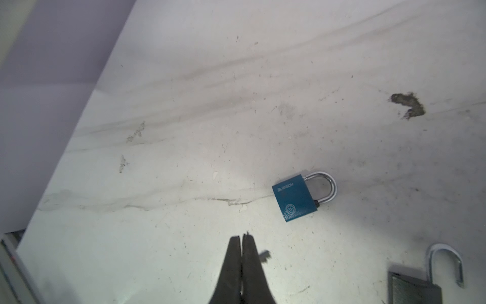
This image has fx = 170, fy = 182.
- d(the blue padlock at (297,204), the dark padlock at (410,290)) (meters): 0.103
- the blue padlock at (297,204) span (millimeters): 64
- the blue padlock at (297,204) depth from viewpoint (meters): 0.176
